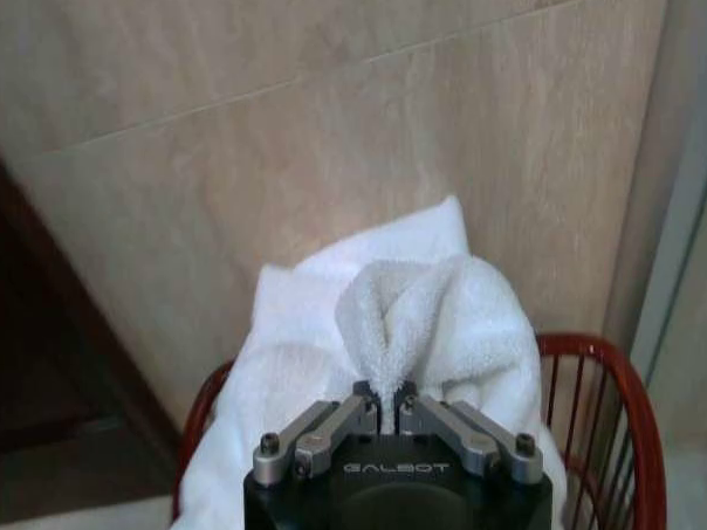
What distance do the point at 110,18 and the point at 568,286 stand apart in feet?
1.314

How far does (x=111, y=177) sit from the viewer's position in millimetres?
317

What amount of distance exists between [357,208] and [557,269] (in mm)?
189

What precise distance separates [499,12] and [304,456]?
0.243m

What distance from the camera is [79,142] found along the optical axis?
0.303m

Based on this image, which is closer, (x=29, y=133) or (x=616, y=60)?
(x=616, y=60)

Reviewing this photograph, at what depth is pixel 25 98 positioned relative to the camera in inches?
11.29

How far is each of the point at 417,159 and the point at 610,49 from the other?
5.62 inches

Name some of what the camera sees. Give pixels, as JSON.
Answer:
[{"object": "towel", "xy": [395, 319]}]

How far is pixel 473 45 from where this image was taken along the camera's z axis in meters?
0.262

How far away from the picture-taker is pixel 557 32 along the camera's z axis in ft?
0.833

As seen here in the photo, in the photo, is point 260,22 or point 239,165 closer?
point 260,22

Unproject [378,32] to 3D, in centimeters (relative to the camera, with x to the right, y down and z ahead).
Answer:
(1.7, -12.0, 26.0)

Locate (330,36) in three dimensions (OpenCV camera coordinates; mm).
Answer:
(-16, -118, 262)

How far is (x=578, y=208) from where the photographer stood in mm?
315

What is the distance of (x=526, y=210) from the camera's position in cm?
31.8

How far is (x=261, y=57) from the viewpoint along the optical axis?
0.270 metres

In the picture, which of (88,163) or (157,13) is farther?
(88,163)
